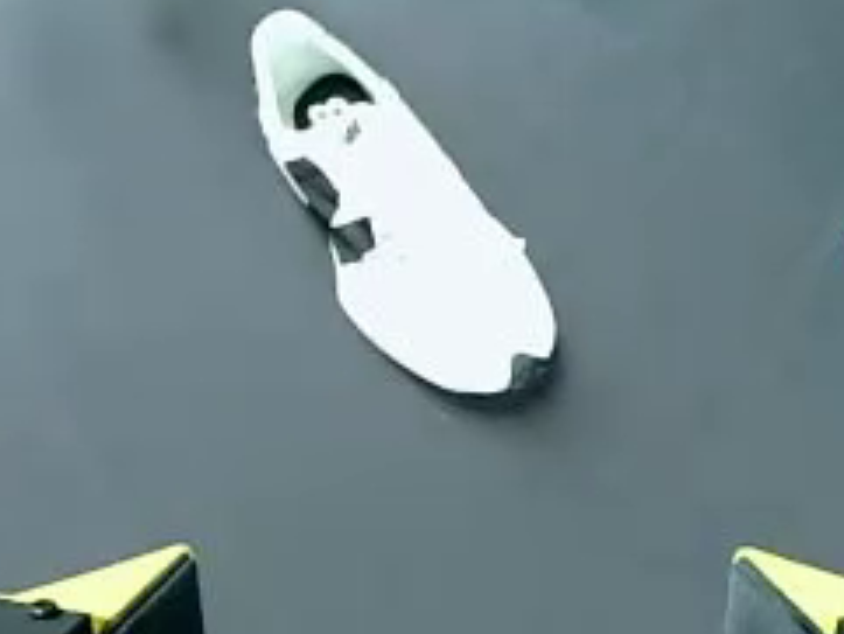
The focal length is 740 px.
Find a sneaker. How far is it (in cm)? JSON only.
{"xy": [397, 222], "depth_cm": 44.4}
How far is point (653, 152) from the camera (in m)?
0.515
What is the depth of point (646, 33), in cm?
56.1
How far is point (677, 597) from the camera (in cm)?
39.4
